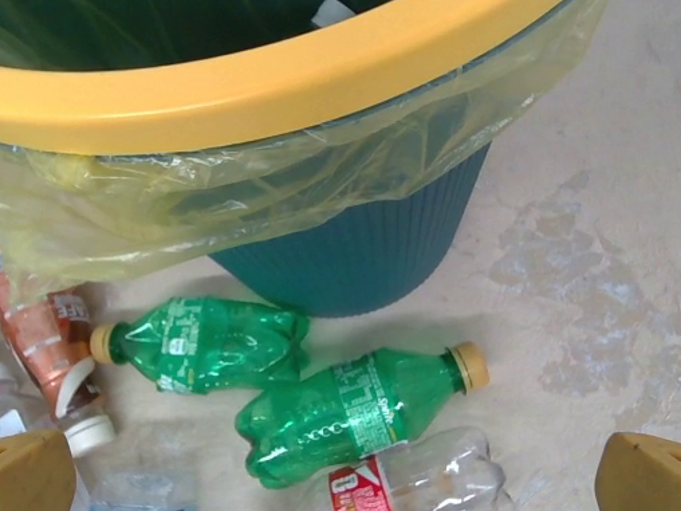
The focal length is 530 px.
lateral offset of the teal bin located at (349, 250) from the gripper fingers? Use centimetres.
Answer: 0.6 centimeters right
Report the depth value at the teal bin located at (349, 250). Use centimetres.
Answer: about 25.3 centimeters
